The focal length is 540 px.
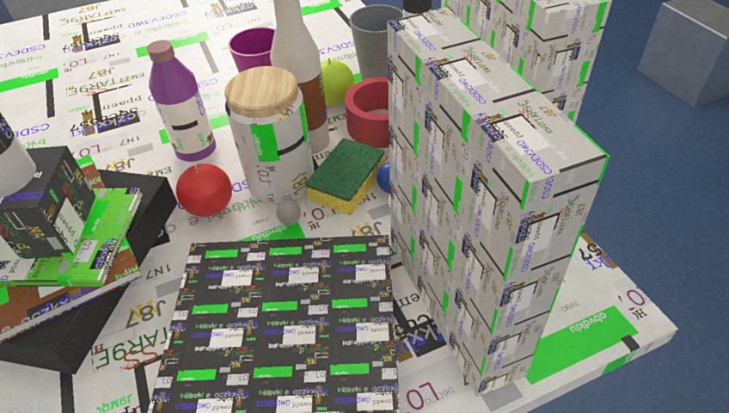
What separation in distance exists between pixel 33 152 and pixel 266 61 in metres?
0.324

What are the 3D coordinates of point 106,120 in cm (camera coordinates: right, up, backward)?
(-38.9, 13.0, -81.1)

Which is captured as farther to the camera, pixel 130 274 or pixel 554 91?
pixel 130 274

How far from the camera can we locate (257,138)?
59.3 cm

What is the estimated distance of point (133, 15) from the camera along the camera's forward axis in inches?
40.79

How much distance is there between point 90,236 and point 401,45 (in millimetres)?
380

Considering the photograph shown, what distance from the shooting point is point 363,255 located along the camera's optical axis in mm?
584

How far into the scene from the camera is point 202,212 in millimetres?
637

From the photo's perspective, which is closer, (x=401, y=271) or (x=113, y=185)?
(x=401, y=271)

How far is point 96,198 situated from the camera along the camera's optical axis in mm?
598

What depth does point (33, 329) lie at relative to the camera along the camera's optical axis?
0.511m

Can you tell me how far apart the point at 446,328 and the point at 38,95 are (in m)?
0.754

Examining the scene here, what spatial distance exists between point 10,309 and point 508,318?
1.504ft

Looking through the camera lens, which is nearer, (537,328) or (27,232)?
(537,328)

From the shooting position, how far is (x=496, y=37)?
1.672ft

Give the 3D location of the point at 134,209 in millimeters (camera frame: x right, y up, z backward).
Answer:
(-254, -3, -595)

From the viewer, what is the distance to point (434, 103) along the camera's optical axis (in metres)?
0.383

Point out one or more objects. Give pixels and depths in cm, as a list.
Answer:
- cup (372, 40): 77.2 cm
- jar (270, 132): 58.8 cm
- ball (288, 212): 62.9 cm
- bottle (180, 103): 67.0 cm
